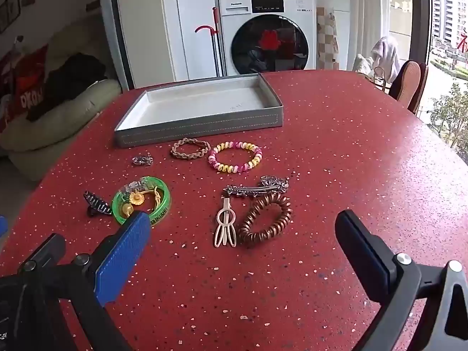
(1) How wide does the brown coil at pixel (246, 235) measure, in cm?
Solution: 3.8 centimetres
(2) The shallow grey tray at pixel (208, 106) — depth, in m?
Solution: 0.450 metres
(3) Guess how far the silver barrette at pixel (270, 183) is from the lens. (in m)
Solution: 0.250 metres
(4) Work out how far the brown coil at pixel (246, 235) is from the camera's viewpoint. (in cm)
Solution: 18.9 centimetres
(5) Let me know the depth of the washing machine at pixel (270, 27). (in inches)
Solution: 47.4 inches
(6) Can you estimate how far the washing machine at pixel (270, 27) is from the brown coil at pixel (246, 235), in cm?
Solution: 132.5 centimetres
